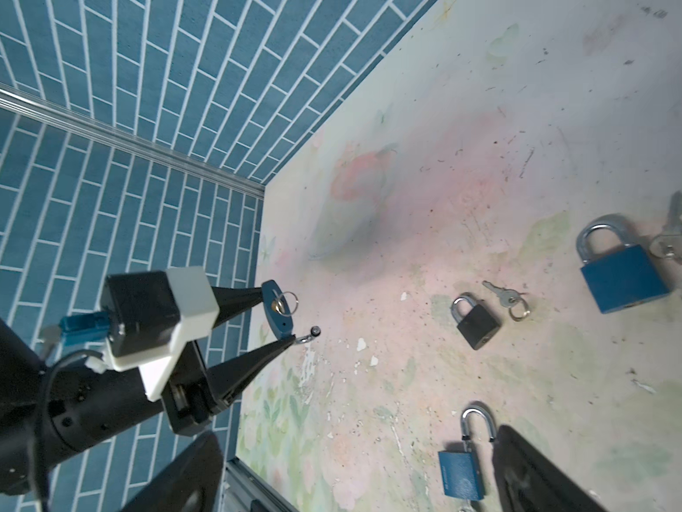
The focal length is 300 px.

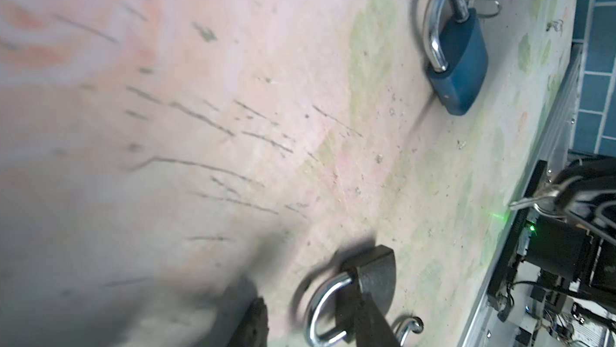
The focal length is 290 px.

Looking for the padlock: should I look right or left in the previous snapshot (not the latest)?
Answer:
Right.
